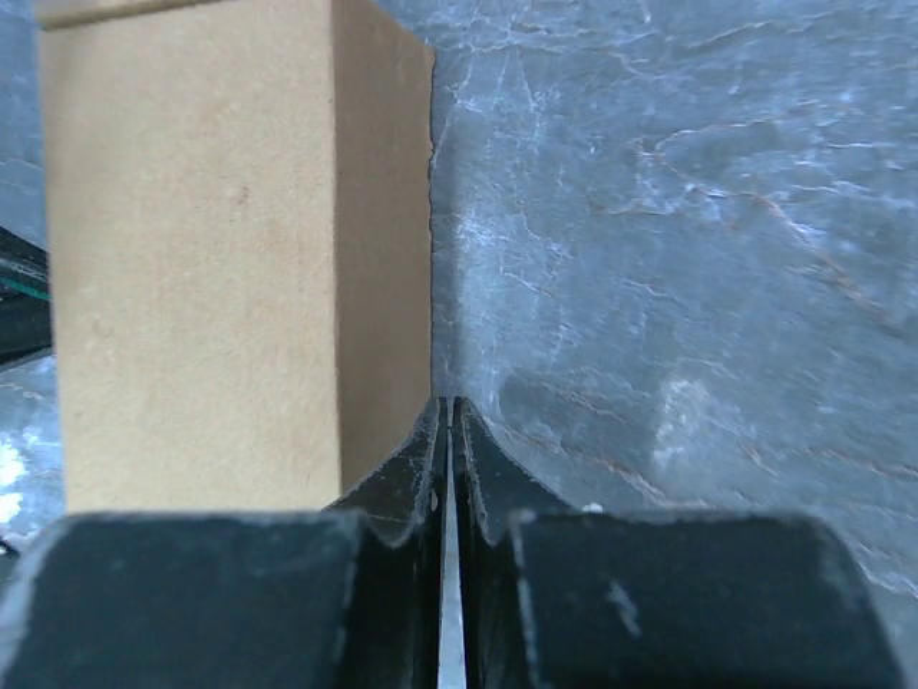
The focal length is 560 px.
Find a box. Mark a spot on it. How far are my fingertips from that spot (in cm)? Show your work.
Where the fingertips would meet: at (447, 414), depth: about 14.9 cm
Box: at (237, 144), depth: about 13.8 cm
Ahead = object depth - fingertip depth = 13.8 - 14.9 = -1.1 cm
Right of the fingertips: about -5.2 cm
Down from the fingertips: about -6.8 cm
Distance = sqrt(ahead^2 + right^2 + down^2) = sqrt((-1.1)^2 + (-5.2)^2 + (-6.8)^2) = 8.6 cm
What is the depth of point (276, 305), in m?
0.139
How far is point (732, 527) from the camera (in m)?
0.034
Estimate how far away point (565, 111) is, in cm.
16.6
